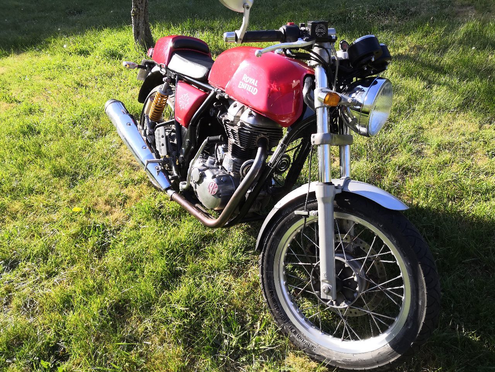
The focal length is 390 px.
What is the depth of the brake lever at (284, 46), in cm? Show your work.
Opposite edges: (254, 53), (313, 40)
Real span ≈ 16.8 cm
Apparent span = √((313 − 254)² + (53 − 40)²) = 60 px
Distance from the camera = focal length × real span ÷ apparent span = 390 × 16.8 ÷ 60 = 109.2 cm
